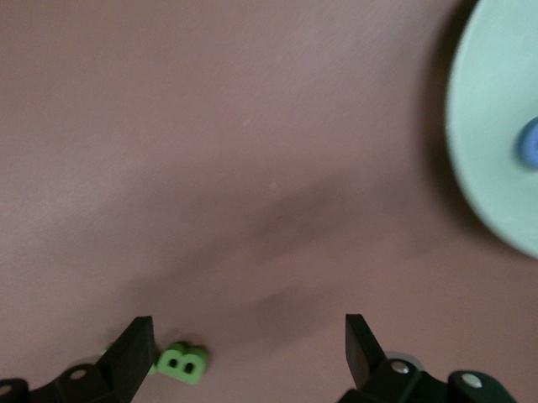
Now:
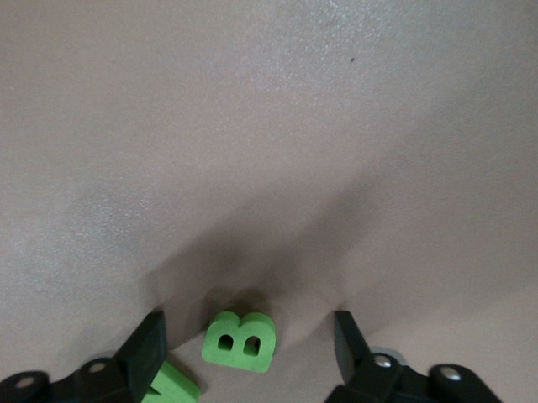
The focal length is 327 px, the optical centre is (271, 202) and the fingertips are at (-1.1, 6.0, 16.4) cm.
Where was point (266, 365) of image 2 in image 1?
[196, 380]
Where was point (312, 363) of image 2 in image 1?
[231, 380]
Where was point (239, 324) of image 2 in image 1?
[183, 354]
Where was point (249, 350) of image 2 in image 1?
[186, 370]
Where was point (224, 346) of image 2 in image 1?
[172, 365]
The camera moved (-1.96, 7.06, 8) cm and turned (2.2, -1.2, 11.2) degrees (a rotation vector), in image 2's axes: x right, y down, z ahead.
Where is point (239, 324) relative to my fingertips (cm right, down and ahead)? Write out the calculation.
Same point in image 1: (183, 354)
Lens distortion: small
Without the rotation = (183, 354) rotated by (-2.2, 1.2, -11.2) degrees = (221, 383)
Shift in y = 383 - 324 = 59 px
Pixels from centre = 383 - 202 = 181 px
Depth = (focal length · move down - pixels from centre · move ahead) / shift = (327 · 7.06 - 181 · 8) / 59 = (2308.62 - 1448) / 59 = 860.62 / 59 = 14.6 cm
Right of the camera = (x - centre x) · depth / focal length = (239 - 271) · 14.6 / 327 = -1.4 cm
Down from the camera = (y - centre y) · depth / focal length = (324 - 202) · 14.6 / 327 = 5.4 cm
Offset = (right, down, depth) - fingertips = (-1.4, 5.4, 14.6) - (-1.1, 6.0, 16.4) = (-0.3, -0.6, -1.8) cm
Would closing now pinch that exact spot? yes
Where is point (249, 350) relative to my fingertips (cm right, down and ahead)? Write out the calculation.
Same point in image 1: (186, 370)
Lens distortion: small
Without the rotation = (186, 370) rotated by (-2.2, 1.2, -11.2) degrees = (227, 398)
Shift in y = 398 - 350 = 48 px
Pixels from centre = 398 - 202 = 196 px
Depth = (focal length · move down - pixels from centre · move ahead) / shift = (327 · 7.06 - 196 · 8) / 48 = (2308.62 - 1568) / 48 = 740.62 / 48 = 15.4 cm
Right of the camera = (x - centre x) · depth / focal length = (249 - 271) · 15.4 / 327 = -1.0 cm
Down from the camera = (y - centre y) · depth / focal length = (350 - 202) · 15.4 / 327 = 7.0 cm
Offset = (right, down, depth) - fingertips = (-1.0, 7.0, 15.4) - (-1.1, 6.0, 16.4) = (0.1, 1.0, -1.0) cm
Would closing now pinch that exact spot? yes
